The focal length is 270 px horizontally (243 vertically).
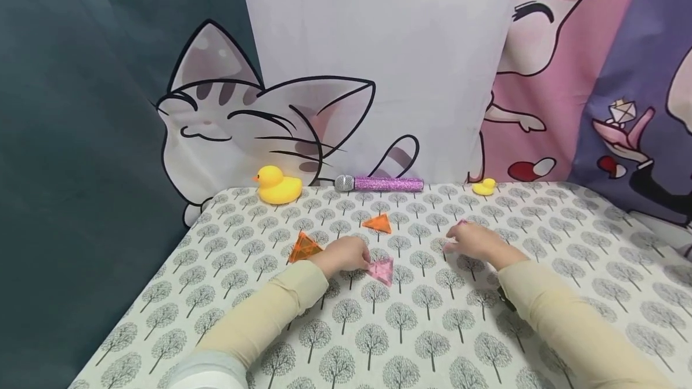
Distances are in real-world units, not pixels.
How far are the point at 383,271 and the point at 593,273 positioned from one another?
373 mm

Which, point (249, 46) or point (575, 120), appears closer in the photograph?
point (249, 46)

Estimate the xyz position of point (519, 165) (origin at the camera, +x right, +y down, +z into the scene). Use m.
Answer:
(0.465, -0.086, 0.741)

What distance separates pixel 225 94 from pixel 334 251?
49.0cm

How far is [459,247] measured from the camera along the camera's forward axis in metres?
0.48

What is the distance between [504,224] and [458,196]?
0.14 meters

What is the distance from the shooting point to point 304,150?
0.72m

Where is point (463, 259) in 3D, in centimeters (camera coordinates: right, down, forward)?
(22.9, 14.1, 53.1)

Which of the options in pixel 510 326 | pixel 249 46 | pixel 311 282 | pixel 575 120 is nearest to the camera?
pixel 311 282

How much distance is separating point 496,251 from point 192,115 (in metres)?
0.71

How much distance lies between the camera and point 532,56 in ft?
1.87

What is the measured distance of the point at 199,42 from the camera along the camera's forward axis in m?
0.57

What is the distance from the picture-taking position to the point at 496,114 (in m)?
0.65

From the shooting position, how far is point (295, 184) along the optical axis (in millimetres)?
731

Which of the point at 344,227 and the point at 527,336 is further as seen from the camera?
the point at 344,227

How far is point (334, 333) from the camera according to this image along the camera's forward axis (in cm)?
41.0

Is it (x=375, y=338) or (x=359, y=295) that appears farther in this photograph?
(x=359, y=295)

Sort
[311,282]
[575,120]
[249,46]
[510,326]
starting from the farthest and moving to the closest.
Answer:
[575,120]
[249,46]
[510,326]
[311,282]

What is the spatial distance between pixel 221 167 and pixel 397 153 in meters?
0.49

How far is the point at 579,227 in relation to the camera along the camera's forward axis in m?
0.60

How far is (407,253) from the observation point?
21.68 inches

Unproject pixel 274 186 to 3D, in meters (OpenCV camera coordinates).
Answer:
(-0.191, -0.022, 0.718)

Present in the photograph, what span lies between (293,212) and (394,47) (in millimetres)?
468
